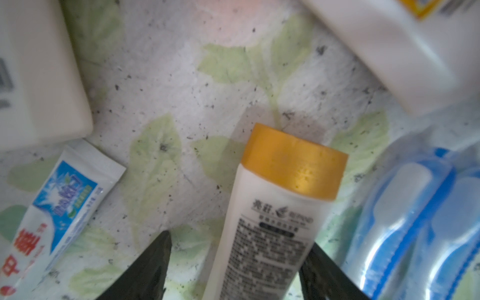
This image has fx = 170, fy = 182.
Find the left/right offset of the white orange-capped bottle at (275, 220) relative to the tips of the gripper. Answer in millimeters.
It comes to 15 mm to the right.
